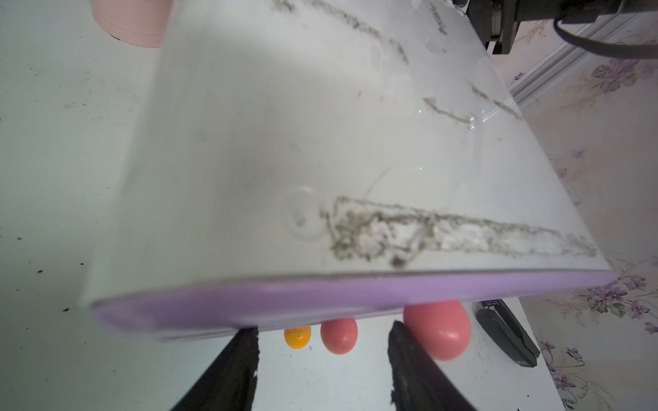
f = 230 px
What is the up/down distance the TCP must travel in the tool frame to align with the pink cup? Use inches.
5.8 up

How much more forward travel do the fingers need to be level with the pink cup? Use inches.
11.5

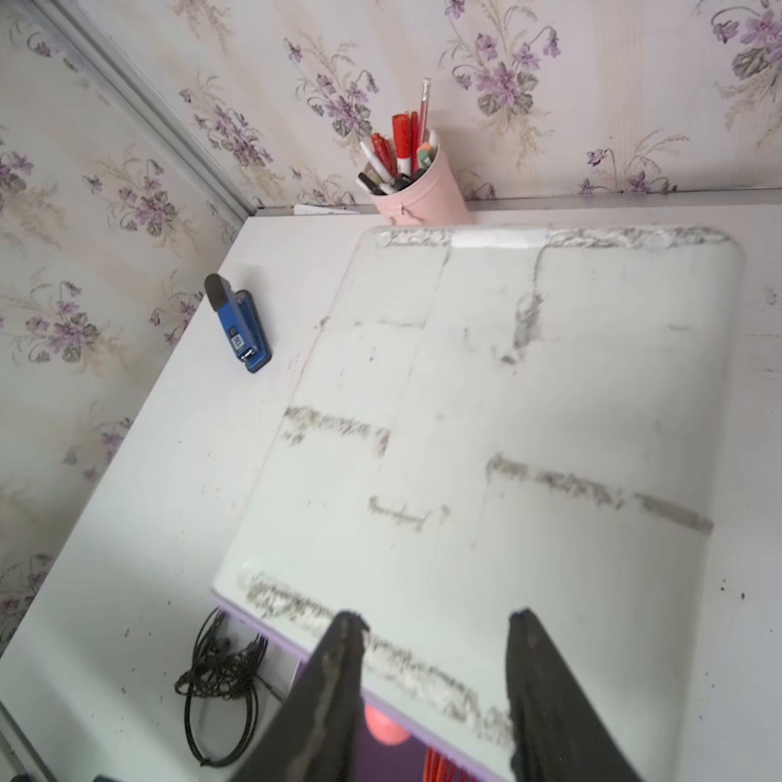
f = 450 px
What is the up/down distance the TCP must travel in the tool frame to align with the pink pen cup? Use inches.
1.2 up

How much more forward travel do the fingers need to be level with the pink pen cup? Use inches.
17.1

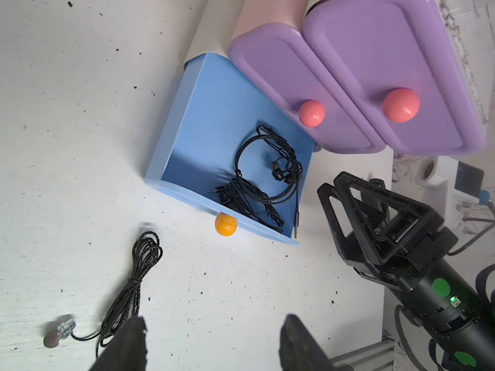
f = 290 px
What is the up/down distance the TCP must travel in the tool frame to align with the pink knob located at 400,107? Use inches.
1.0 up

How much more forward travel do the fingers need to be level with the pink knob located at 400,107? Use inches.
5.7

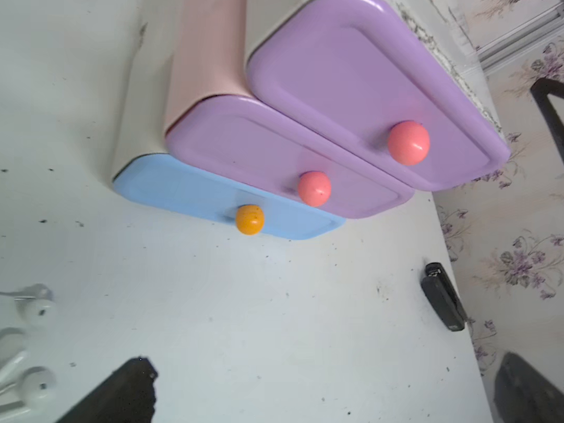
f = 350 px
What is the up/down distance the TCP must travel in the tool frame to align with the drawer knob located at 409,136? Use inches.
0.7 up

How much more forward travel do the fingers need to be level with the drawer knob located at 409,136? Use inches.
4.6

